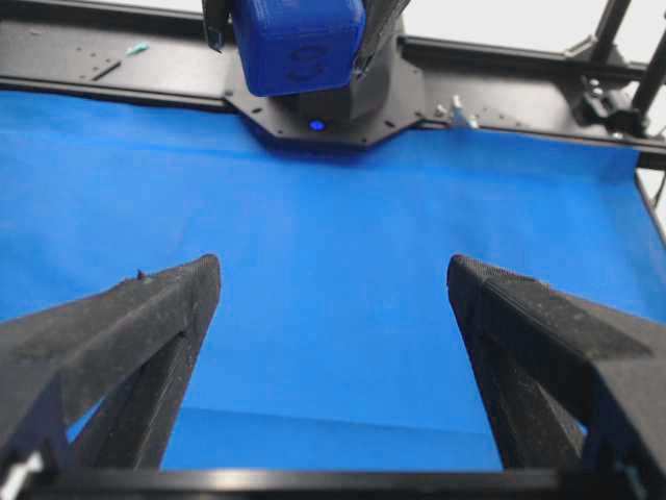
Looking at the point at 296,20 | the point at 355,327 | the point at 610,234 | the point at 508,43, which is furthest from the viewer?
the point at 508,43

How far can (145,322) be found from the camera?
0.12 meters

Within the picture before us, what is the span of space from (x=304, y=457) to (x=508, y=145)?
1.220ft

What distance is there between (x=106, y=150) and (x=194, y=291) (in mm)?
501

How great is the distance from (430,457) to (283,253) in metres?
0.20

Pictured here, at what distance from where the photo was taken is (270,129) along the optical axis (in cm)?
61.2

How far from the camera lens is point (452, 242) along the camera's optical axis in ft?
1.86

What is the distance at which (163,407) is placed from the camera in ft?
0.44

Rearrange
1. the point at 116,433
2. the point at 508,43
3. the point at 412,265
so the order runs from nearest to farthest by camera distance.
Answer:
the point at 116,433 → the point at 412,265 → the point at 508,43

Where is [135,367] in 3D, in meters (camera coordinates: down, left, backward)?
(0.021, 0.032, -0.116)

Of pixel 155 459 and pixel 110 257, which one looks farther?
pixel 110 257

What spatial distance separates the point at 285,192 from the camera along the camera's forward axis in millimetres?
590

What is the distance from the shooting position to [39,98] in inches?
24.99

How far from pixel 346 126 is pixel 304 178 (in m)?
0.07

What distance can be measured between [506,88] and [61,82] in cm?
47.8

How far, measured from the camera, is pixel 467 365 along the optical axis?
479 mm

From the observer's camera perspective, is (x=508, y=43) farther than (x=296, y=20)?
Yes

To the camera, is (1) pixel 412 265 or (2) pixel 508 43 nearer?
(1) pixel 412 265

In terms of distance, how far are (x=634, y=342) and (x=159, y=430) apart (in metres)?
0.09

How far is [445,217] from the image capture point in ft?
1.93

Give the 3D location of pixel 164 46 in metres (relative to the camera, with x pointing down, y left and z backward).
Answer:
(-0.227, 0.179, -0.754)

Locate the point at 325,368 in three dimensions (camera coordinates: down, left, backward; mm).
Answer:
(86, -3, -465)

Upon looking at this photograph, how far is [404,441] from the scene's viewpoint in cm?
43.0
